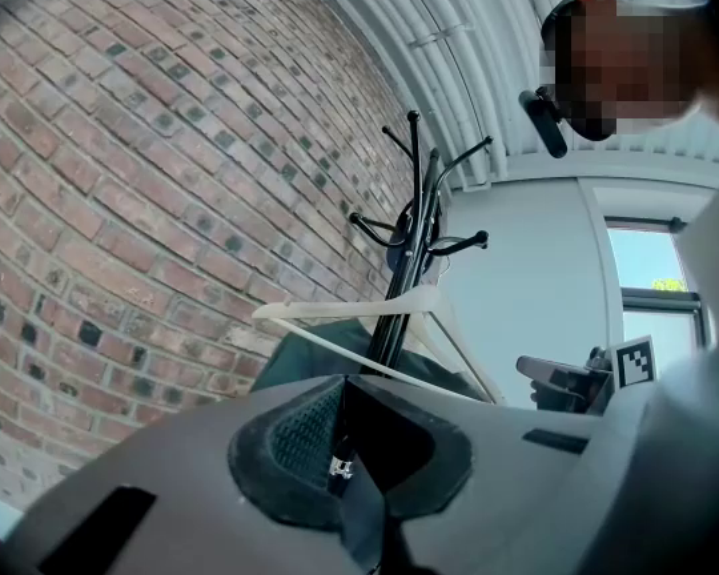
Tell me the distance from the viewpoint to the spot at x=523, y=250.
Answer:
43.8 inches
Tell me the distance from the viewpoint to the spot at x=400, y=175.
Answer:
34.2 inches
Tell me the distance from the viewpoint to the spot at x=324, y=164.
Answer:
20.8 inches
Tell me the distance from the viewpoint to the spot at x=180, y=224.
Answer:
11.1 inches
Tell me the distance from the viewpoint to the spot at x=181, y=222.
Answer:
11.2 inches
Tell me the distance from the viewpoint to the spot at x=167, y=250.
Answer:
10.6 inches
In this picture, how far from the camera is the spot at x=486, y=188?
Answer:
48.8 inches
